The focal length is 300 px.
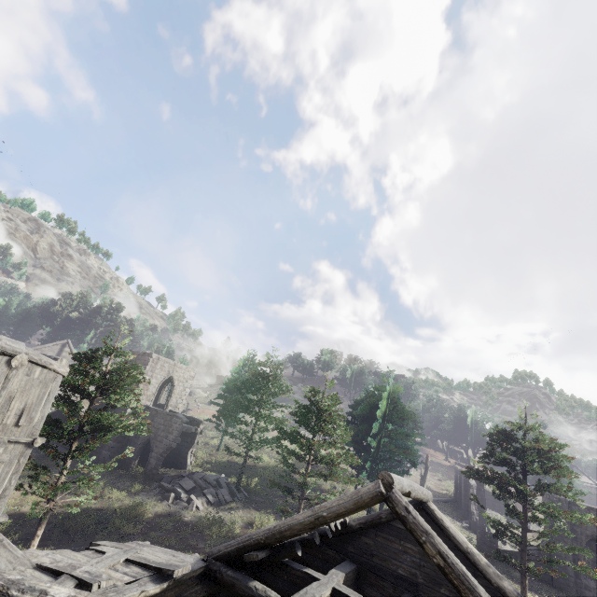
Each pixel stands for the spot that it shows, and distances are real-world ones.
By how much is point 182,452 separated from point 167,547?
496 inches

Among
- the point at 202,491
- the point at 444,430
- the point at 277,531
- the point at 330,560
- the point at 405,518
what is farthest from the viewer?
the point at 444,430

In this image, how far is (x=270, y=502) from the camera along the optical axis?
22875mm

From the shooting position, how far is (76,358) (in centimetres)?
1555

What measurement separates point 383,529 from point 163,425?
20803mm

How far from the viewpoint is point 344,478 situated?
1655 centimetres

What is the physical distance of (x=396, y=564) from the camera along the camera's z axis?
9.87 metres

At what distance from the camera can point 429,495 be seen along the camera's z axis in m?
10.3

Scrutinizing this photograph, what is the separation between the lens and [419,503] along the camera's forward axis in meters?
10.4

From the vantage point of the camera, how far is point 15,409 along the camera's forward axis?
427 inches

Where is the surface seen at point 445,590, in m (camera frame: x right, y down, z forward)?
(4.48, 8.91, 9.09)

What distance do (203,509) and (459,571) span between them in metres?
18.8

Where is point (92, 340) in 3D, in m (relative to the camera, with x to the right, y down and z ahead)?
(-38.65, 7.98, 56.09)

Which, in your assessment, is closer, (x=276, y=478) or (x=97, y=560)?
(x=97, y=560)

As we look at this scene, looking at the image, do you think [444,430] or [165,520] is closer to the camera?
[165,520]

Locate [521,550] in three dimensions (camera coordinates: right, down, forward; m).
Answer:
(13.46, 15.20, 17.98)

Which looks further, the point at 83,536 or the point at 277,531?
the point at 83,536

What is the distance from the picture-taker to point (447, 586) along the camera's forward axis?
29.9 ft

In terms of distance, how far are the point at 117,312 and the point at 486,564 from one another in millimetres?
65005

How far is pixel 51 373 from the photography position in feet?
38.9

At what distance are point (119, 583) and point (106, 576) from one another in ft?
1.02

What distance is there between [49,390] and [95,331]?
174ft

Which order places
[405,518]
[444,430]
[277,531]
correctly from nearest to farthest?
[405,518] < [277,531] < [444,430]
